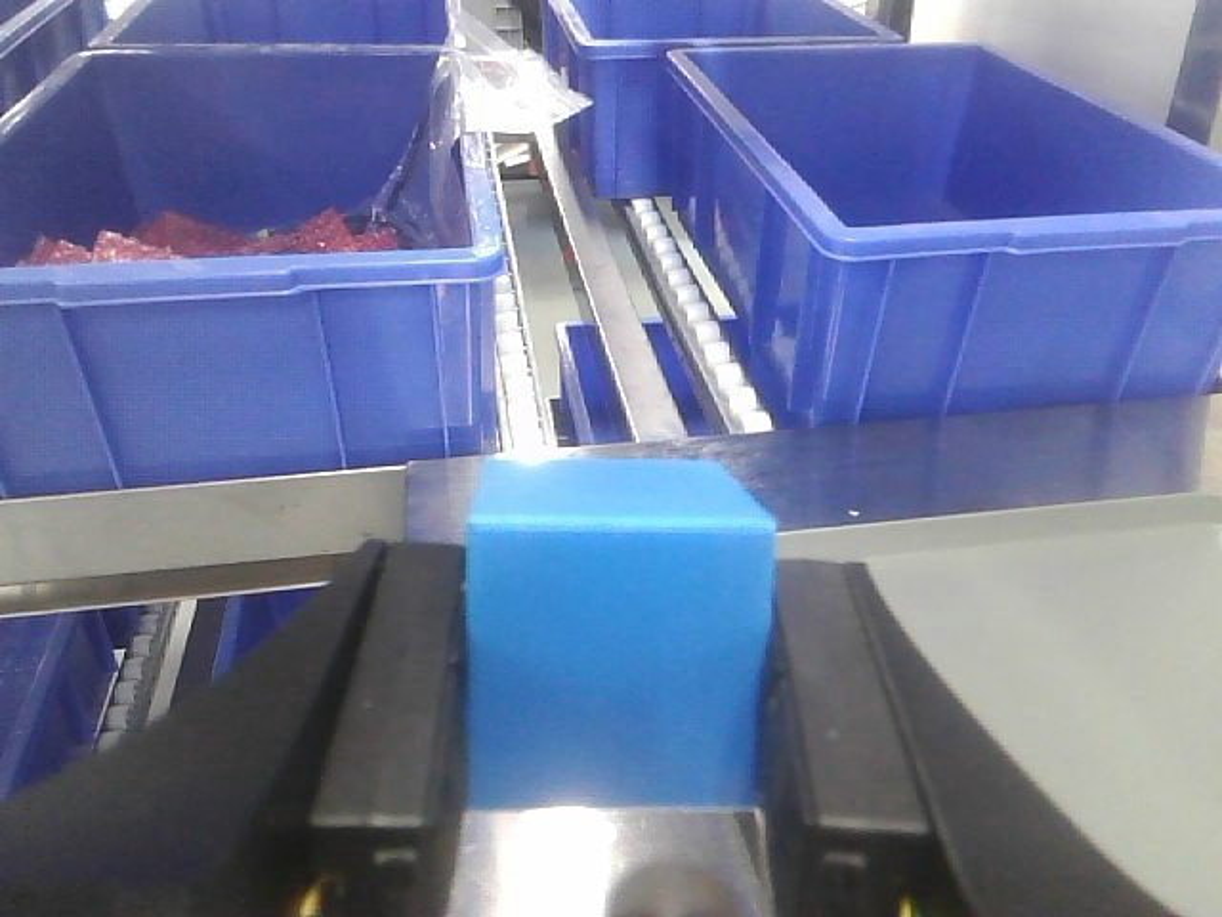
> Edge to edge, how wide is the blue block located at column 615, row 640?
roughly 1.3 inches
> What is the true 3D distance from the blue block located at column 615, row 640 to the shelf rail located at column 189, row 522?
roughly 22.1 inches
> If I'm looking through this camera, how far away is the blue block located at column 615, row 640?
roughly 4.0 inches
